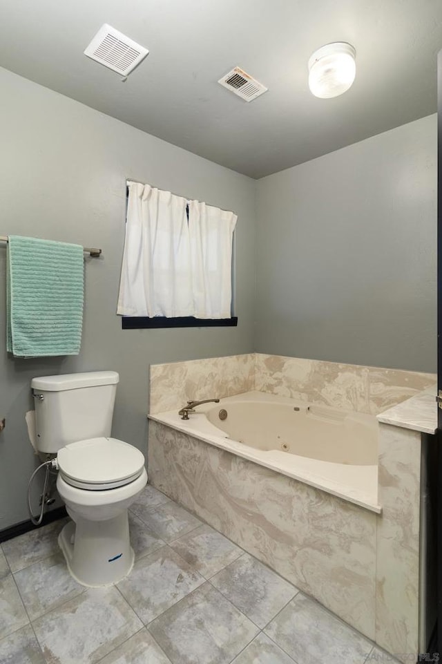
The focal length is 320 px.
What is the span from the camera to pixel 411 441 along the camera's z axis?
1.08 m

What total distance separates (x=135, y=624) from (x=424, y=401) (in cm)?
148

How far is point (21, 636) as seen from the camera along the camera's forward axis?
116 cm

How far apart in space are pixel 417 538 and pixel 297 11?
2.03 meters

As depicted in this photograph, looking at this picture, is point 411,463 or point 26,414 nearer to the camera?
point 411,463

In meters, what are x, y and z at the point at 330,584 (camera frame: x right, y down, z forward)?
(0.45, 1.03, 1.29)

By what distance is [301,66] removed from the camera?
5.07ft

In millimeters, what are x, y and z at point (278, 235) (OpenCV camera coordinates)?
(499, -836, 2734)

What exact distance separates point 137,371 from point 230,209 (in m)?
1.56

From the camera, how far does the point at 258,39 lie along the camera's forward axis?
55.2 inches

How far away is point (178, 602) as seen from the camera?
132 centimetres

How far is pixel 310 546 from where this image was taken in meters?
1.36

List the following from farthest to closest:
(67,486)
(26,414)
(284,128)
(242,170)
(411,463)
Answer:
(242,170)
(284,128)
(26,414)
(67,486)
(411,463)

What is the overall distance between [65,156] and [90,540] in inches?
79.0

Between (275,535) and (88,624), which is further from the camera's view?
(275,535)

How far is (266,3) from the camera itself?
4.07 ft

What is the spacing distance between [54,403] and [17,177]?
1.19 meters

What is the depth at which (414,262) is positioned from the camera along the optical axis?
1973 millimetres

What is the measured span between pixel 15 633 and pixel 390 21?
9.22 feet

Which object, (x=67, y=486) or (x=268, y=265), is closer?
(x=67, y=486)

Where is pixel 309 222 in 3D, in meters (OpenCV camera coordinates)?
(0.70, -0.87, 2.51)

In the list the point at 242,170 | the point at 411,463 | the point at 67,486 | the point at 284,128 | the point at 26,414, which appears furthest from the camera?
the point at 242,170

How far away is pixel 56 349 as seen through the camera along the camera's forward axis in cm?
170
